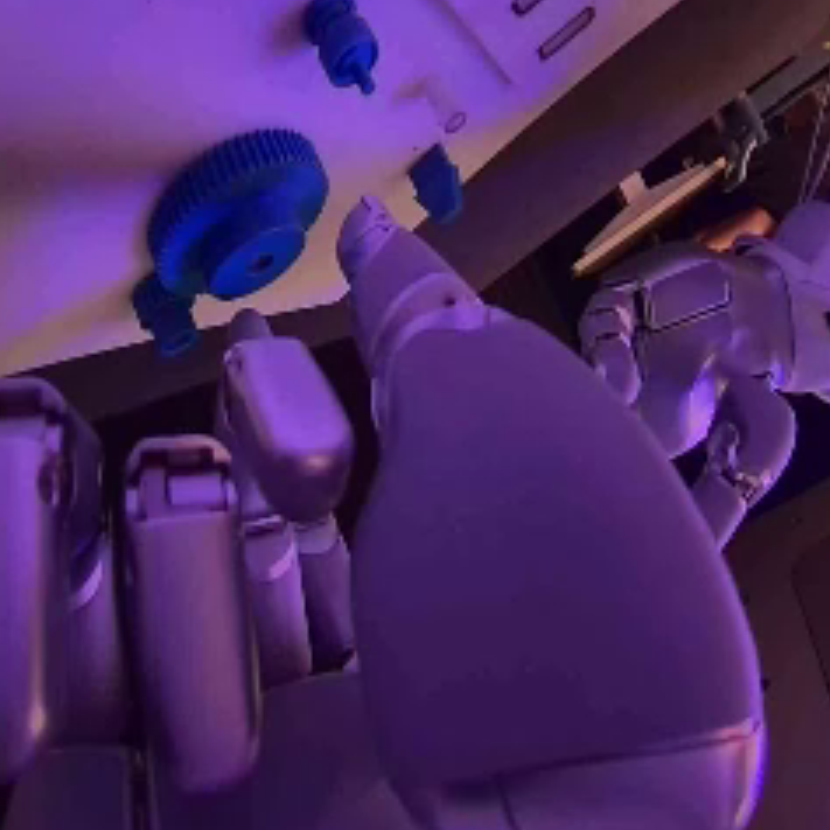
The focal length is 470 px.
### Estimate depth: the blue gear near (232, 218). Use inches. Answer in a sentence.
From the viewpoint of this photo, the blue gear near (232, 218) is 5.1 inches away.

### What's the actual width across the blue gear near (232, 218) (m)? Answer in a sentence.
To fit around the blue gear near (232, 218), the fingers should spread 0.054 metres.

